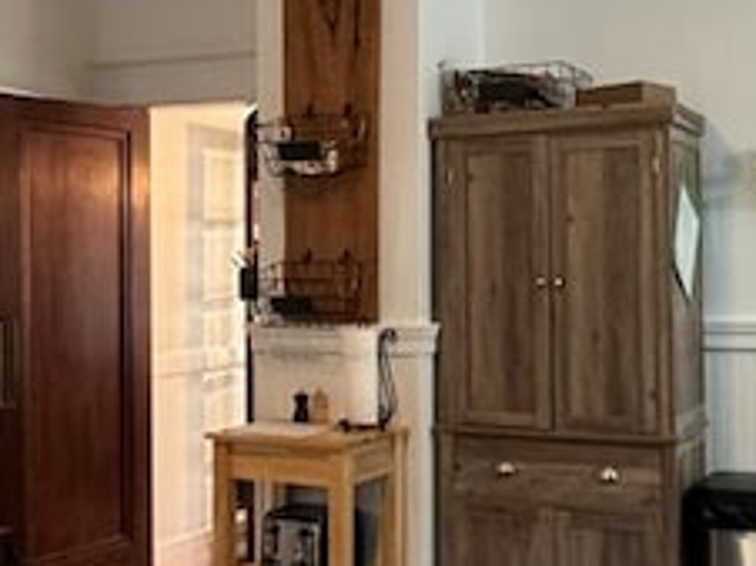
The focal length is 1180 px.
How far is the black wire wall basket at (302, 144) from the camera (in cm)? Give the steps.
Edge pixels: (256, 145), (364, 142)
Real size ~ 36.0 cm
Apparent size = sqrt((364 - 256)**2 + (145 - 142)**2) = 108 px
Distance = focal length * real size / apparent size = 1180 * 36.0 / 108 = 393.3 cm
